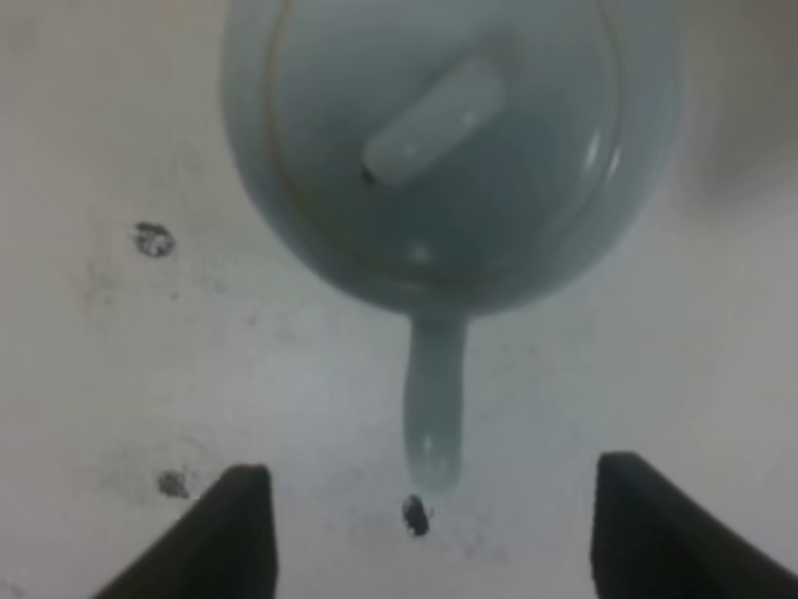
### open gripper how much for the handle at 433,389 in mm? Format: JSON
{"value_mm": 15}

